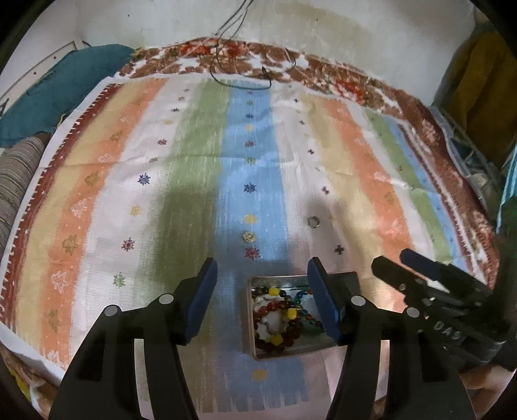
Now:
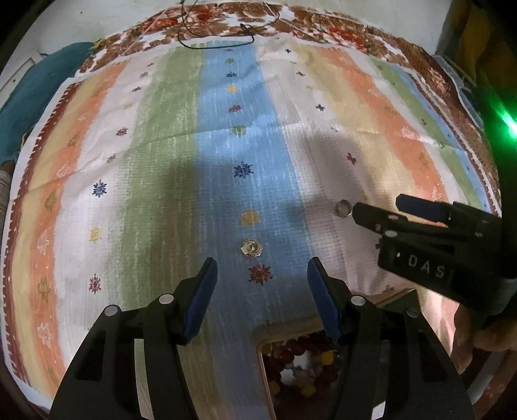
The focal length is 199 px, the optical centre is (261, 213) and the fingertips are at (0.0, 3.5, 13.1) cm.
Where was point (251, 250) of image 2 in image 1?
[248, 237]
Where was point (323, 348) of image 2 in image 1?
[289, 305]
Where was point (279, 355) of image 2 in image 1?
[258, 309]
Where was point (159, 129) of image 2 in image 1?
[193, 147]
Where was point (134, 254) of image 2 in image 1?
[168, 228]
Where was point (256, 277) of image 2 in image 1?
[249, 255]
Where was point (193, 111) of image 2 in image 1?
[219, 140]
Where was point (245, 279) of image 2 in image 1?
[242, 255]
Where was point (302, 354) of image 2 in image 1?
[275, 310]
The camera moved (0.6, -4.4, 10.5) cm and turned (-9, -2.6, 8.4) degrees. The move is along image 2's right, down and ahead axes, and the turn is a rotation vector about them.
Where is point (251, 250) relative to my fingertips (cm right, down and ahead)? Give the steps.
In image 1: (248, 237)
Lens distortion: small
With the camera's turn undone = (248, 237) rotated by (9, 2.6, -8.4) degrees = (258, 207)
Disparity in y = 207 − 250 = -43 px
Pixels from centre = 207 − 213 = -6 px
Depth = (focal length × move down − pixels from centre × move ahead) ÷ disparity = (199 × (-4.4) − (-6) × 10.5) ÷ (-43) = (-875.6 − (-63)) ÷ (-43) = -812.6 ÷ (-43) = 18.9 cm
Right of the camera = (x − centre x) × depth ÷ focal length = (251 − 261) × 18.9 ÷ 199 = -0.9 cm
Down from the camera = (y − centre y) × depth ÷ focal length = (250 − 213) × 18.9 ÷ 199 = 3.5 cm
Offset = (right, down, depth) − fingertips = (-0.9, 3.5, 18.9) − (0.0, 3.5, 13.1) = (-0.9, 0.0, 5.8) cm
Between the fingers? no
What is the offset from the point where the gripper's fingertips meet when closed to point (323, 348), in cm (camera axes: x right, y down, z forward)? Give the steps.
In image 1: (289, 305)
Lens distortion: too large to triangulate
Estimated depth ≈ 13.9 cm
Right of the camera ≈ 5.4 cm
Down from the camera ≈ 11.8 cm
Offset = (right, down, depth) − fingertips = (5.4, 11.8, 13.9) − (0.0, 3.5, 13.1) = (5.4, 8.3, 0.8) cm
Between the fingers? no
